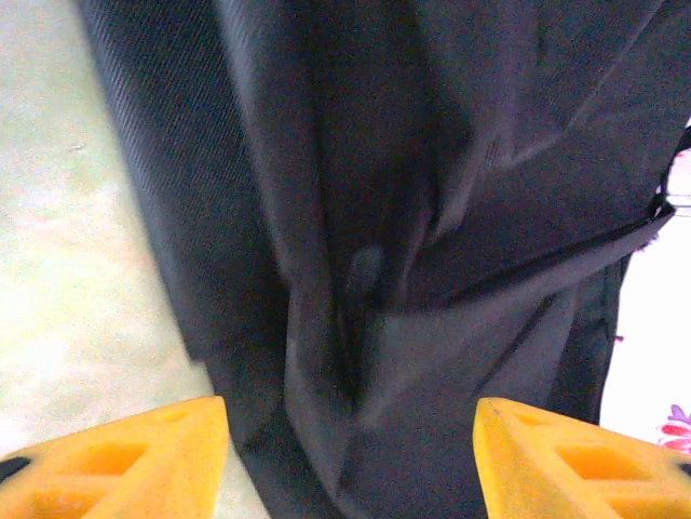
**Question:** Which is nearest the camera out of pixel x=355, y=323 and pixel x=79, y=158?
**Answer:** pixel x=79, y=158

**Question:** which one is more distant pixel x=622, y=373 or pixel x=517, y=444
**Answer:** pixel x=622, y=373

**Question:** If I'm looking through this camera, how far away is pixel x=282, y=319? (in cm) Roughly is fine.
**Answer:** 17 cm

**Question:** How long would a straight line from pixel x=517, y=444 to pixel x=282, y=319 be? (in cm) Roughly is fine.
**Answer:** 11 cm

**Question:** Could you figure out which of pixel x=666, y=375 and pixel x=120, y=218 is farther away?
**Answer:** pixel x=666, y=375

